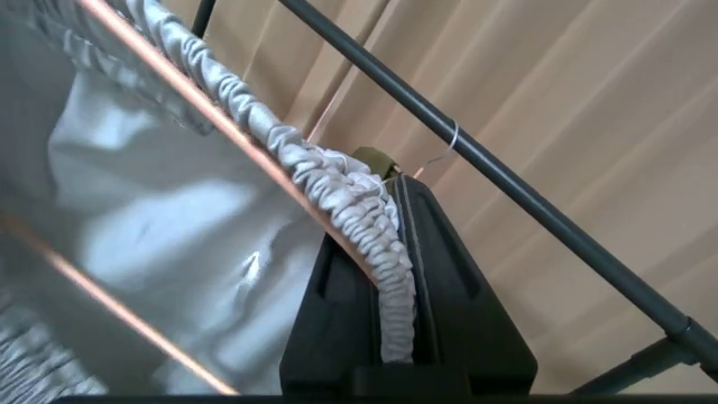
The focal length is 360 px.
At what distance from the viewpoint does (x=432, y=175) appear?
661 mm

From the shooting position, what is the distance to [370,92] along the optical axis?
25.59 inches

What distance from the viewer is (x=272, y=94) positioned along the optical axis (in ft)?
2.45

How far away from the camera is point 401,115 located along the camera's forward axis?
2.091 feet

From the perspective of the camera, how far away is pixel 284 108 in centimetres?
74.5

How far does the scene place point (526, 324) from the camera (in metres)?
0.68

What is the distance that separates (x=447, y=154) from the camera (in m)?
0.63
